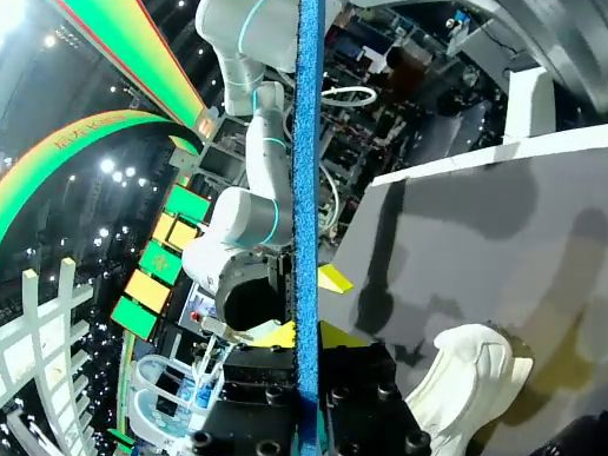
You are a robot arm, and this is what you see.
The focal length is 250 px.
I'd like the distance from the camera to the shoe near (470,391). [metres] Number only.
0.145
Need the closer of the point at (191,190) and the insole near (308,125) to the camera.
insole near (308,125)
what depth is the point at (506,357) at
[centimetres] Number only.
15.4
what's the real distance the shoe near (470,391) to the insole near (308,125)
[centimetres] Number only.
23.5
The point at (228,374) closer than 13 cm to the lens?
yes
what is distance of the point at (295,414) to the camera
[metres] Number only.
0.061
